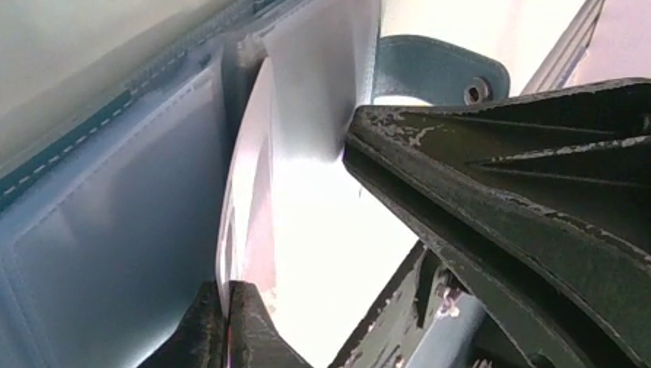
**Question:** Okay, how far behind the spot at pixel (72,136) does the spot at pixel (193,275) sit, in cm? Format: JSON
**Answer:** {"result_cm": 4.1}

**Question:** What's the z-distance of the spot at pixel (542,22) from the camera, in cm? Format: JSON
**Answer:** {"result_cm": 44.6}

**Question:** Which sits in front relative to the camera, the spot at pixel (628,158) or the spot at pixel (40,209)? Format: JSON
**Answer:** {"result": "spot at pixel (40,209)"}

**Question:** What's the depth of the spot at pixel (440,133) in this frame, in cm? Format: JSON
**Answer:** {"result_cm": 17.7}

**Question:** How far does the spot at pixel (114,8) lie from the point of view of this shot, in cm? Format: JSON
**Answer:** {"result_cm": 10.4}

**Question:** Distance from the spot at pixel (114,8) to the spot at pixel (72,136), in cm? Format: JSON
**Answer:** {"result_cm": 2.3}

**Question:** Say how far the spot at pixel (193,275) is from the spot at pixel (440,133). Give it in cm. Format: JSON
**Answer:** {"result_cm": 7.8}

